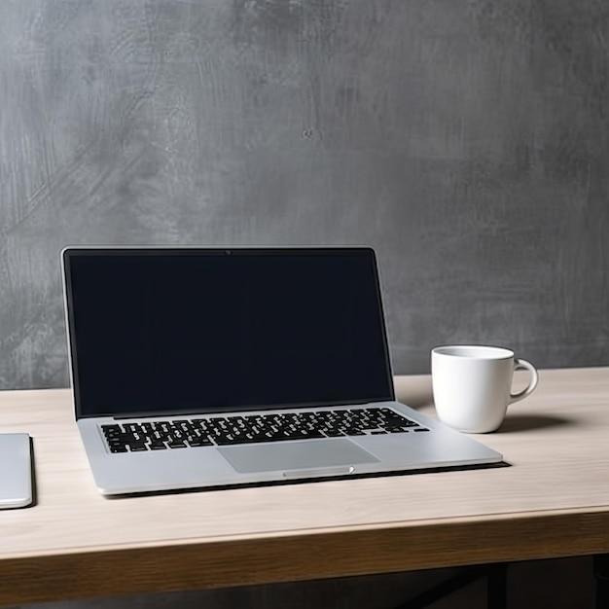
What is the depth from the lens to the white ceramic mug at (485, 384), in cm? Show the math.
Edges: (431, 382), (538, 382)
True size across the view: about 9.5 cm
Apparent size = 538 - 431 = 107 px
Focal length: about 1310 px
Depth = focal length * true size / apparent size = 1310 * 9.5 / 107 = 116.3 cm
